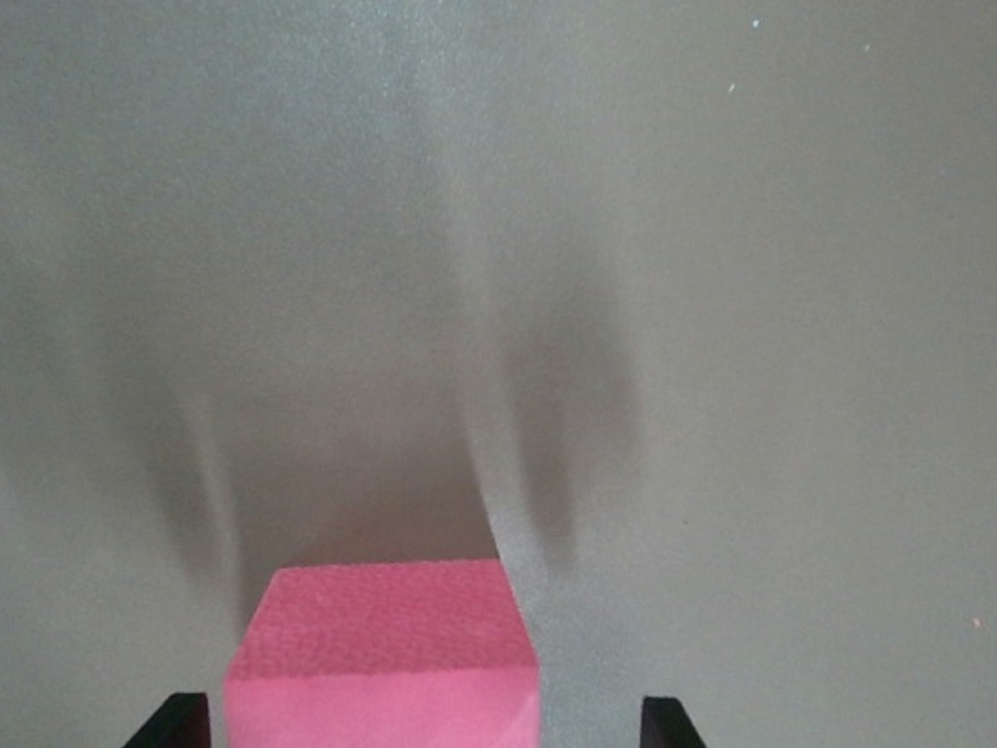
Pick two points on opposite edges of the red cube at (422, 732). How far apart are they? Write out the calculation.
Actual size ~ 5.6 cm
Endpoints: (227, 732), (537, 732)
Size in the image = 537 - 227 = 310 px
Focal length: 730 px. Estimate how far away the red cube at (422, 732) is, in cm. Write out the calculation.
Distance from the camera = focal length * actual size / size in the image = 730 * 5.6 / 310 = 13.2 cm
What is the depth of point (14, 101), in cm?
16.2
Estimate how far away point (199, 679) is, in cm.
19.5
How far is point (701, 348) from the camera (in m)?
0.187
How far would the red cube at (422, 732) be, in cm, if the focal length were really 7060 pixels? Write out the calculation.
Distance from the camera = focal length * actual size / size in the image = 7060 * 5.6 / 310 = 127.5 cm
